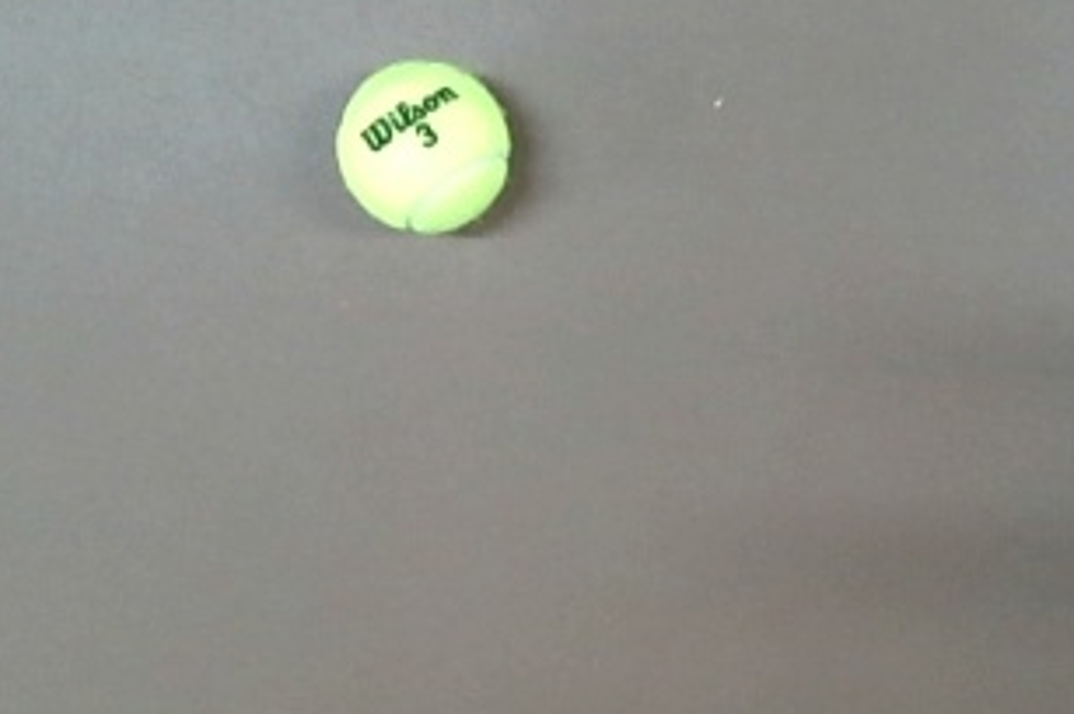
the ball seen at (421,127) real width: 6.7 cm
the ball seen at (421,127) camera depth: 52.6 cm
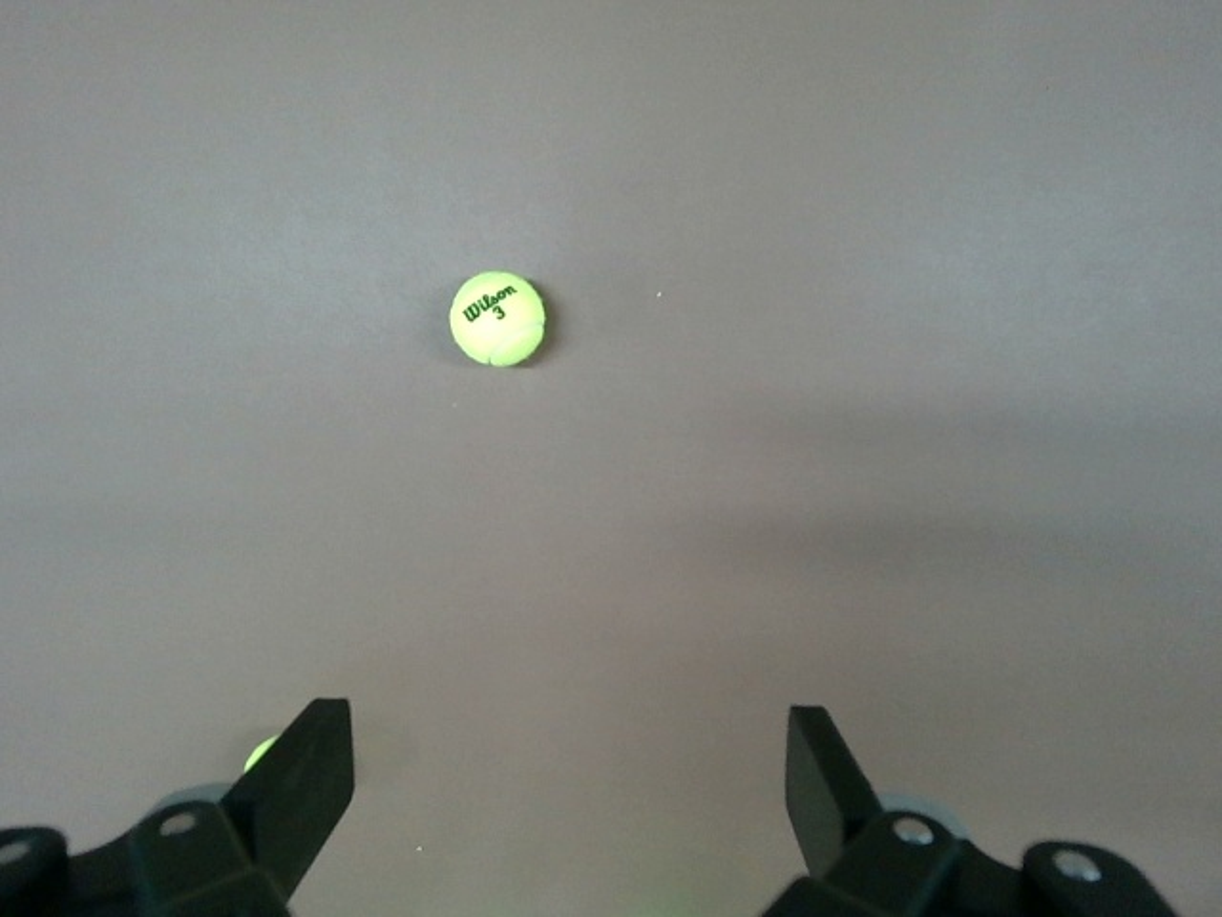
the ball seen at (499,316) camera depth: 52.5 cm
